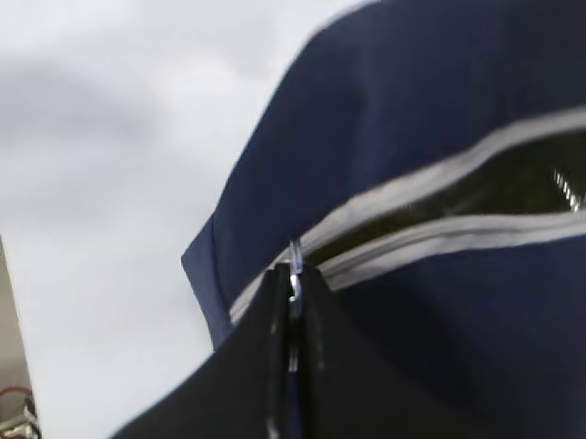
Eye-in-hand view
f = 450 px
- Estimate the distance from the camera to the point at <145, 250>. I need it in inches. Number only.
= 12.1
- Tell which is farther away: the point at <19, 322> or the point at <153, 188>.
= point at <153, 188>
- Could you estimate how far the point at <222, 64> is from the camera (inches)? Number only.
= 16.5
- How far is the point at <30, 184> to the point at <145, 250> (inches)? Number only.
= 3.5
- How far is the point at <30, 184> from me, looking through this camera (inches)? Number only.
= 12.1
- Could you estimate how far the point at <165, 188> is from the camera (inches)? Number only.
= 13.2
